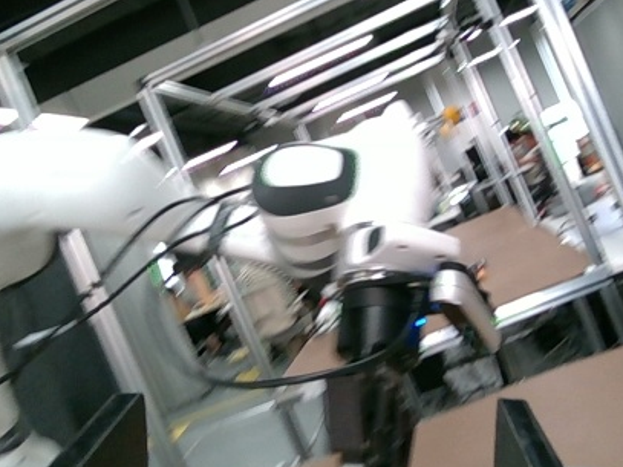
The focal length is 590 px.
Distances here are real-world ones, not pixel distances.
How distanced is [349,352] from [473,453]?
754 millimetres

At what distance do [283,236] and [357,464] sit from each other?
0.621ft

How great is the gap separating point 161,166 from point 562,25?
87.1cm

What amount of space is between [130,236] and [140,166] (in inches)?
2.92

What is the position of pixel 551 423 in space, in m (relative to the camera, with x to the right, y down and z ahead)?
(0.437, 0.345, 1.062)

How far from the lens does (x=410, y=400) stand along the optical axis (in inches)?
18.73

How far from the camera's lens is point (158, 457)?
147.1 cm

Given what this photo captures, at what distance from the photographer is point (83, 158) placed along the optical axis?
1.958 feet

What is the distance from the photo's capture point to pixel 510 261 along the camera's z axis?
245.3 centimetres

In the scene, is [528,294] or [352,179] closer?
[352,179]

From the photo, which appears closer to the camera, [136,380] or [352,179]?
[352,179]

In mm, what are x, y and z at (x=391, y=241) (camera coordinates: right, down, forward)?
(61, 5, 449)

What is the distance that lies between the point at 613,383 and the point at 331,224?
0.867 m

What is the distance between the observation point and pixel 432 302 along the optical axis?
1.497 ft

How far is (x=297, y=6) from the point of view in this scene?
6.183 ft

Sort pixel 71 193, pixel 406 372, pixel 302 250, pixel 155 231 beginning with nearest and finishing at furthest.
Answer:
pixel 406 372, pixel 302 250, pixel 71 193, pixel 155 231

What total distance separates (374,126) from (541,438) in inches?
16.97

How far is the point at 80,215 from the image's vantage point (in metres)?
0.605

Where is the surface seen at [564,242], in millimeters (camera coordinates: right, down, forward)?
(1022, 37, 2320)

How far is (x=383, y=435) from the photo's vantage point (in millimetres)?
462

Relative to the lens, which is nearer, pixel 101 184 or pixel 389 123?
pixel 389 123

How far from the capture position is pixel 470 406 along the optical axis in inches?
50.60

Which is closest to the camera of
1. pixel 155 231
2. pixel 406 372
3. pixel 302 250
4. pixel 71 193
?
pixel 406 372
